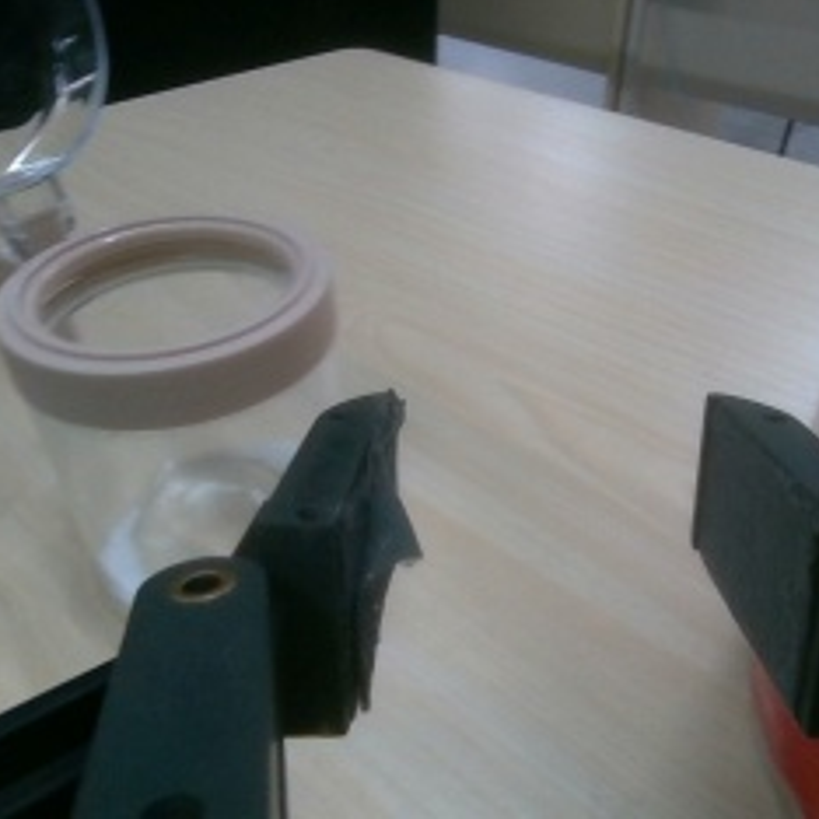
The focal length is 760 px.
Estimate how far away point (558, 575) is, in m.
0.234
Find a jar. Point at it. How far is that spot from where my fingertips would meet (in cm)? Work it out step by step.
Where the fingertips would meet: pixel (538, 443), depth ≈ 11.2 cm
Jar: pixel (215, 344), depth ≈ 16.7 cm
Forward = object depth − fingertip depth = 16.7 − 11.2 = 5.5 cm
Right of the fingertips ≈ -6.7 cm
Down from the fingertips ≈ -1.8 cm
Distance = √(forward² + right² + down²) = √(5.5² + (-6.7)² + (-1.8)²) = 8.9 cm
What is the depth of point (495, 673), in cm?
20.7
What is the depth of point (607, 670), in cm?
20.8
